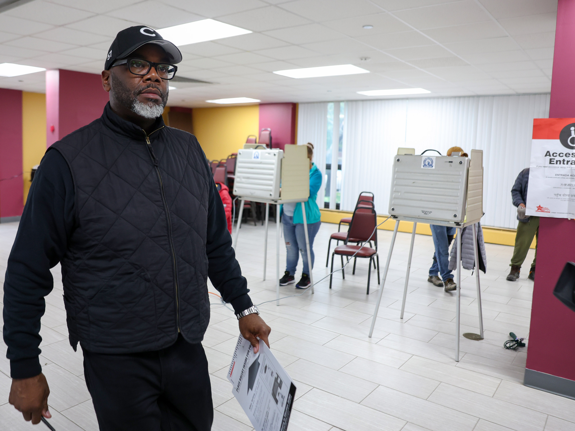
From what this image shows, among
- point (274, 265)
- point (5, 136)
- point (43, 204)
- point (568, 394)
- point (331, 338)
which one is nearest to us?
point (43, 204)

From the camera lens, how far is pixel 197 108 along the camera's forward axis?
13.5 metres

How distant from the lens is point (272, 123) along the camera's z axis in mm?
11504

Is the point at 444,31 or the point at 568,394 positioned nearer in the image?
the point at 568,394

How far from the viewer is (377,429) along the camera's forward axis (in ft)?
8.21

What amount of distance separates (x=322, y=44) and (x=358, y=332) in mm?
3340

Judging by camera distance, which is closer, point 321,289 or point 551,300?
point 551,300

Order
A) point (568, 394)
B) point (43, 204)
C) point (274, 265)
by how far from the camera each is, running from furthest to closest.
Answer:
point (274, 265)
point (568, 394)
point (43, 204)

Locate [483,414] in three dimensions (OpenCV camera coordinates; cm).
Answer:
(119, 120, 269)

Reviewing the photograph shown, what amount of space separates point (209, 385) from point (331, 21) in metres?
3.88

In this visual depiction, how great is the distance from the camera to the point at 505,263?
7.03 meters

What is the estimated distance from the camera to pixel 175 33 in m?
5.05

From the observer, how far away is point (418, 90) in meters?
8.40

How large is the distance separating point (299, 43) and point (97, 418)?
188 inches

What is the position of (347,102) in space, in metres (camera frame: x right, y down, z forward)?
(1.42, -2.67, 10.56)

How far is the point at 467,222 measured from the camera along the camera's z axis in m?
3.48

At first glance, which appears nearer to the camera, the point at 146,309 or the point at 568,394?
the point at 146,309

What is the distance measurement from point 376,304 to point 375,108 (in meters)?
7.07

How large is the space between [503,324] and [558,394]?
1.38 meters

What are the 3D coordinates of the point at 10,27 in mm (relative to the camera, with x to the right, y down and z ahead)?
(-3066, -2077, 4968)

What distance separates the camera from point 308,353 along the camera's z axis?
3489mm

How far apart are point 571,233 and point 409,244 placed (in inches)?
229

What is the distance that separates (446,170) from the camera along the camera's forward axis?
3.43 meters
